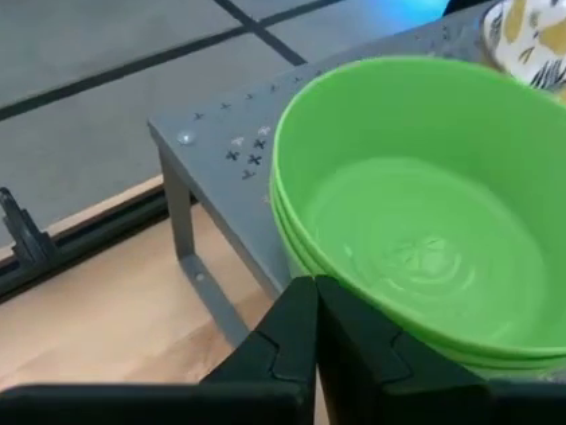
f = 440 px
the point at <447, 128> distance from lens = 0.18 m.
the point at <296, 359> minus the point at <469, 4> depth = -0.52 m.
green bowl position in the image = <475, 232>
